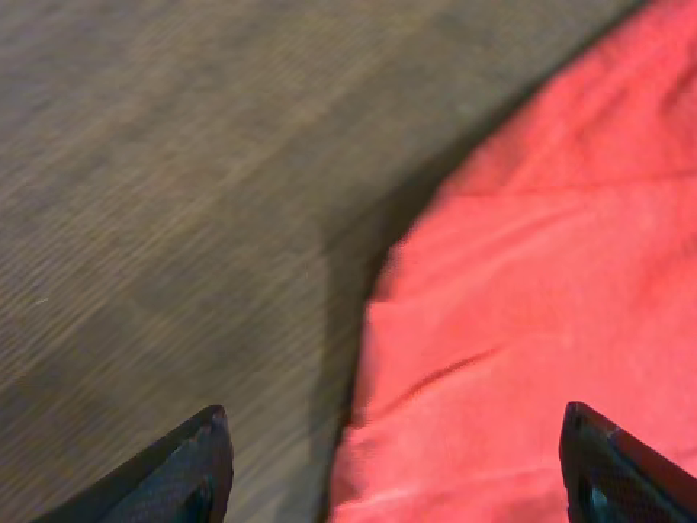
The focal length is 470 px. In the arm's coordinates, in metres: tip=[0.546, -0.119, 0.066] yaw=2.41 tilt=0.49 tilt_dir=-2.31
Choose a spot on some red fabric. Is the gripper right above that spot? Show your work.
Red fabric: at (622, 276)
Where the gripper would land: (396, 364)
Offset right in the picture ≈ 0.081 m
Offset up in the picture ≈ 0.031 m
Picture right, in the arm's axes = (cos(yaw), sin(yaw)) = (cos(2.41), sin(2.41)) = (-0.744, 0.668)
Picture up, in the arm's axes = (-sin(yaw), cos(yaw)) = (-0.668, -0.744)
Move = offset right × picture right + offset up × picture up = 0.081 × (-0.744, 0.668) + 0.031 × (-0.668, -0.744) = (-0.081, 0.031) m
New position = tip + move = (0.546, -0.119) + (-0.081, 0.031) = (0.465, -0.088) m
Distance to move = √((-0.081)² + 0.031²) = 0.087 m
Lined up (within 0.02 m)? 0.087 ≥ 0.02, so no
